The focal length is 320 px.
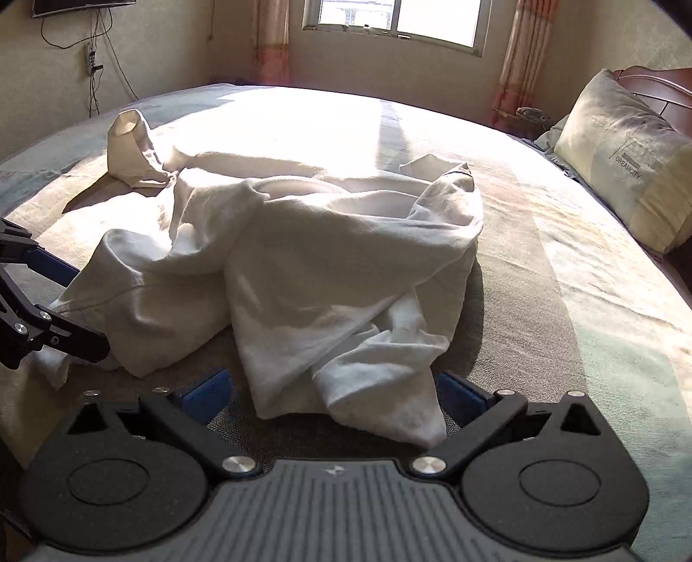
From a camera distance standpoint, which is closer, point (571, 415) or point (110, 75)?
point (571, 415)

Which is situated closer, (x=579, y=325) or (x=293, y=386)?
(x=293, y=386)

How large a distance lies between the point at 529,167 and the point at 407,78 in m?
1.752

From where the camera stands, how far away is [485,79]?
1.725m

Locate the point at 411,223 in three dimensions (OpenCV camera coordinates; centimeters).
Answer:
(5.4, -5.2, 22.0)

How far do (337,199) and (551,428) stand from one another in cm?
20.8

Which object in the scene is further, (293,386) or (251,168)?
(251,168)

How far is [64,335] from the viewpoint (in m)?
0.122

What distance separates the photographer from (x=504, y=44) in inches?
59.51

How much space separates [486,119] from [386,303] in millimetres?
2383

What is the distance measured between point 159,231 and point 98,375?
163 mm

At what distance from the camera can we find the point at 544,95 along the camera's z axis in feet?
5.099

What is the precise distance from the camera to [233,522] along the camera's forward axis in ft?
0.135

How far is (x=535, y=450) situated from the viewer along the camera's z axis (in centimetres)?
5.4

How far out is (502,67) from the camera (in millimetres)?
1618

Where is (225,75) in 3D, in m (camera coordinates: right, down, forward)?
(-0.904, -1.844, 2.106)

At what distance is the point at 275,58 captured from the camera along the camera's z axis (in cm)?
193.2

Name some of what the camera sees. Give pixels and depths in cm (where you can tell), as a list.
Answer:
- white shirt (302, 269): 19.6 cm
- wide bed (583, 302): 26.7 cm
- pale pillow (623, 168)
